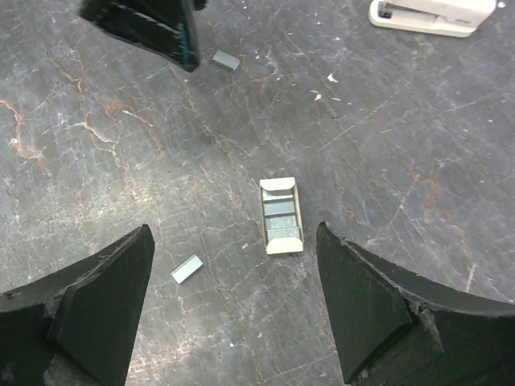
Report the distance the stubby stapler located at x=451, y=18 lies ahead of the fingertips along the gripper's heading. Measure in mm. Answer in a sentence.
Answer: The approach depth from the fingertips to the stubby stapler located at x=451, y=18 is about 256 millimeters.
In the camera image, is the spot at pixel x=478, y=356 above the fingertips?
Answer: No.
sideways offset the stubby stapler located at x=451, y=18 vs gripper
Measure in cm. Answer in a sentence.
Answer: The TCP must translate sideways to align with the stubby stapler located at x=451, y=18, by 20.5 centimeters right.
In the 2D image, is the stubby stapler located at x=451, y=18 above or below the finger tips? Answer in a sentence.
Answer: The stubby stapler located at x=451, y=18 appears above the finger tips in the 2D image.
